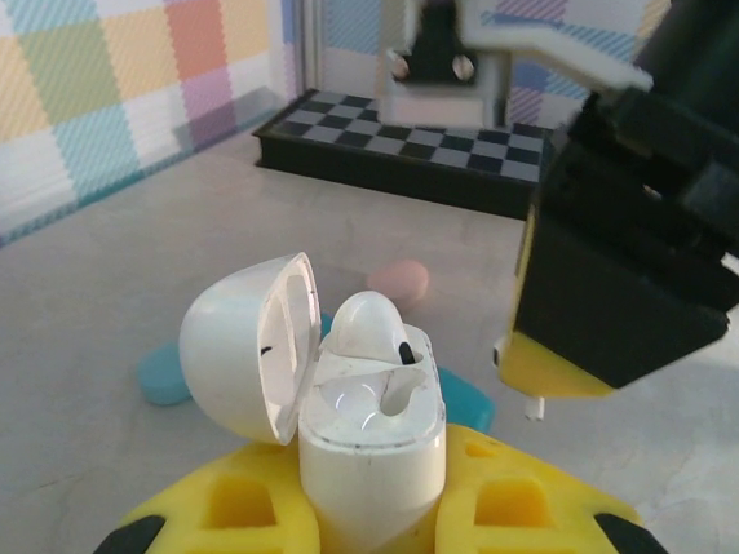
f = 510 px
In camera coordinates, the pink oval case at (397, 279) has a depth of 0.434 metres.
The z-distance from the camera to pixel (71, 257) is 0.477 metres.
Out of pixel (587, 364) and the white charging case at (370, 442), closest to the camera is the white charging case at (370, 442).
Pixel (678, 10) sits 0.135 metres from the camera.
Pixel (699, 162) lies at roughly 0.109 metres from the camera.
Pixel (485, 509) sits 0.068 metres from the camera.
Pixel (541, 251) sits 0.141 metres from the camera.
